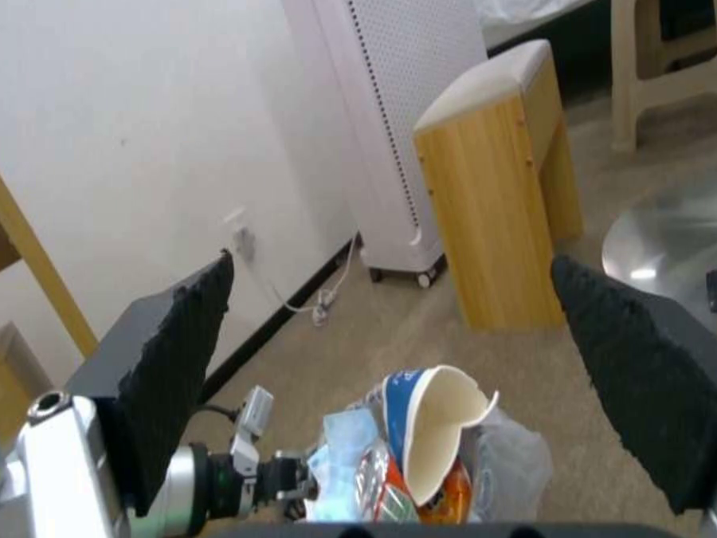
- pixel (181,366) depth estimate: 9.3 centimeters
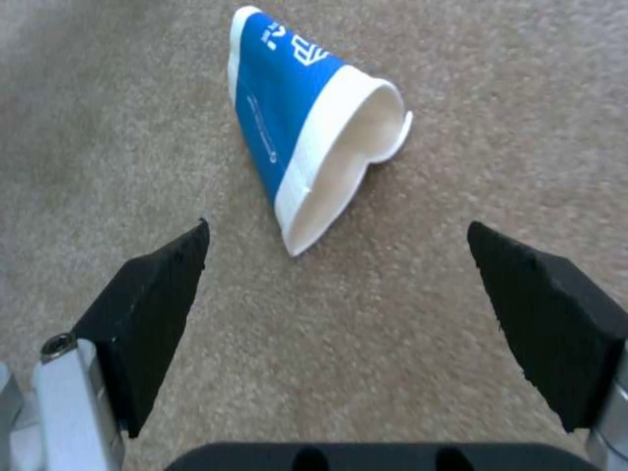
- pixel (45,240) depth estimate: 28.7 centimeters
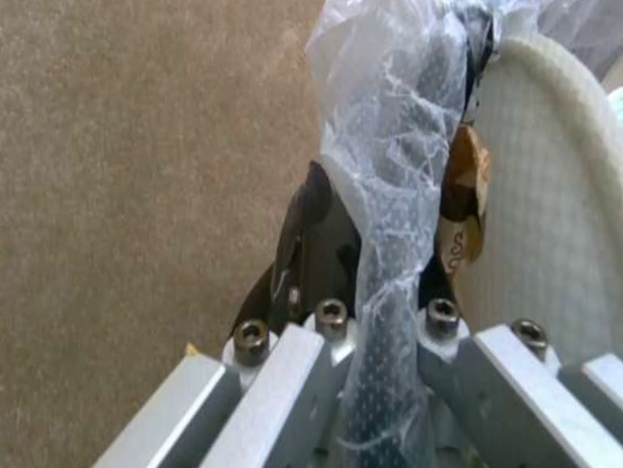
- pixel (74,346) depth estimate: 35.0 centimeters
